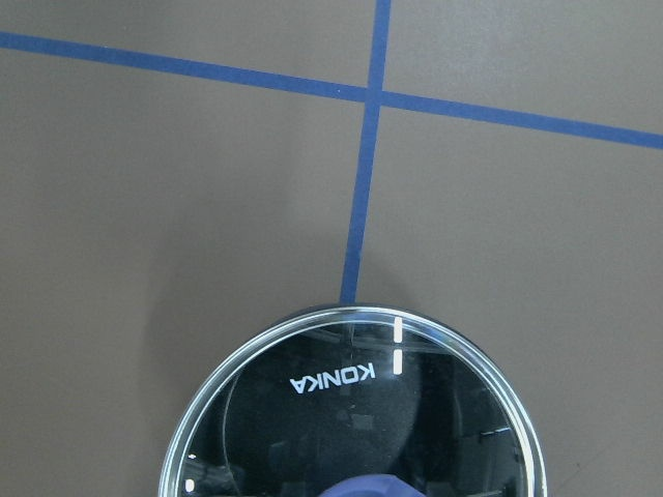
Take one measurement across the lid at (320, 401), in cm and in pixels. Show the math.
Physical span: about 15.7 cm
Opposite edges: (192, 401), (518, 401)
Span in the image = 518 - 192 = 326 px
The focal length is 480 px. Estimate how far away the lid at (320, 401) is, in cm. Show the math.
Depth = focal length * physical span / span in the image = 480 * 15.7 / 326 = 23.1 cm
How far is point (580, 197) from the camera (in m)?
0.323
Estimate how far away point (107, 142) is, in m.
0.301
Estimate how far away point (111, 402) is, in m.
0.297
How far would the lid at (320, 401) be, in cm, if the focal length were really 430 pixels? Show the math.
Depth = focal length * physical span / span in the image = 430 * 15.7 / 326 = 20.7 cm
